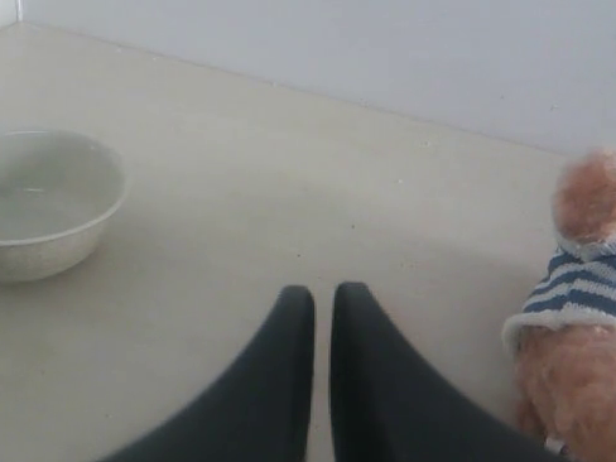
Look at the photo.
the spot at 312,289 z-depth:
0.42 m.
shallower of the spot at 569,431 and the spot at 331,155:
The spot at 569,431.
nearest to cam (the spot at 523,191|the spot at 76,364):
The spot at 76,364.
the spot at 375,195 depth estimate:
0.53 m.
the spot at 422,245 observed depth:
0.48 m.
